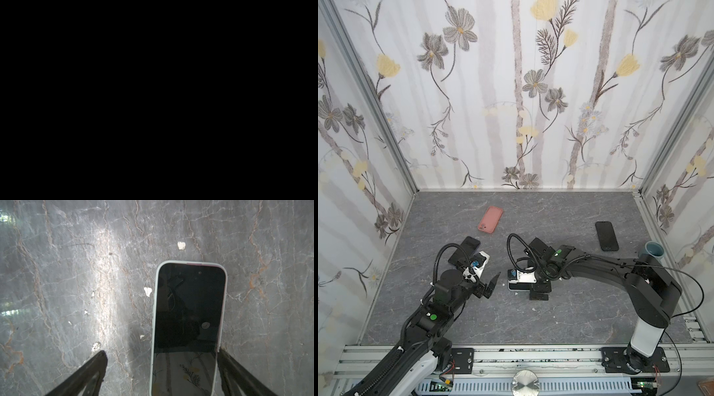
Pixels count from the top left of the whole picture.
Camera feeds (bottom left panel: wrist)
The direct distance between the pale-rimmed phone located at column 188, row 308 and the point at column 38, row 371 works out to 7 inches.
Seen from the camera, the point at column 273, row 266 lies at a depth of 5 inches.
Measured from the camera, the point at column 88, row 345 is 5 inches away.
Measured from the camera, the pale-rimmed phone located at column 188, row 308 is 5 inches away.
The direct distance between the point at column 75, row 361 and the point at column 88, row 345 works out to 1 inch.
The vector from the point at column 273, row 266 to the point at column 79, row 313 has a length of 9 inches.
